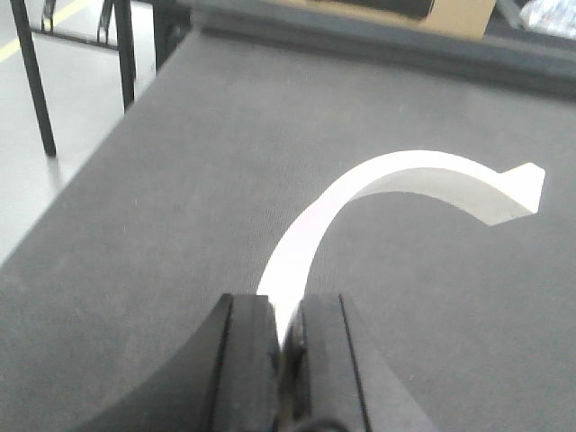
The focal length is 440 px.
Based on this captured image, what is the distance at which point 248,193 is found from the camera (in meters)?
0.539

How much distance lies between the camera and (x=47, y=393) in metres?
0.332

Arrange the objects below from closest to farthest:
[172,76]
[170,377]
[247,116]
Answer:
[170,377] → [247,116] → [172,76]

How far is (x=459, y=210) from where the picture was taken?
56.4 cm

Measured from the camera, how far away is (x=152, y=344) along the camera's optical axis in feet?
1.221

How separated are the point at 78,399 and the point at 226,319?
0.296 m

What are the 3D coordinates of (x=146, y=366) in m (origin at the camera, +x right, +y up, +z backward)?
(-0.102, -0.134, -0.356)

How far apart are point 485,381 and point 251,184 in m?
0.318

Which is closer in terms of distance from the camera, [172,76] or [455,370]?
[455,370]

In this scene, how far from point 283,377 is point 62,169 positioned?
1873 millimetres

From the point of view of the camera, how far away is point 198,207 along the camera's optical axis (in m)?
0.509

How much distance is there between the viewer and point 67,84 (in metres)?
2.235

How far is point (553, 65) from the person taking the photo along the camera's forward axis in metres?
0.839

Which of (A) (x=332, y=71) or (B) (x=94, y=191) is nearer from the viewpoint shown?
(B) (x=94, y=191)

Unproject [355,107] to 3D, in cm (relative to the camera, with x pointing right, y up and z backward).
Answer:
(13.3, 14.8, -74.0)

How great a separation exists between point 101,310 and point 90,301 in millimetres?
15

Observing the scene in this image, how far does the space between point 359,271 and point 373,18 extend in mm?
574

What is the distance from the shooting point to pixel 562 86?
2.840ft

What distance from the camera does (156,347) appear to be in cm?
37.0

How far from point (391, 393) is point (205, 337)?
0.037m

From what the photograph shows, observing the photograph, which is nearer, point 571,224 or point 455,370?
point 455,370

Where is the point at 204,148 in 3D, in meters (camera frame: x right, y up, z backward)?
(-0.095, 0.065, -0.600)

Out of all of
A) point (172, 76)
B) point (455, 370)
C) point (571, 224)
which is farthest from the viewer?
point (172, 76)
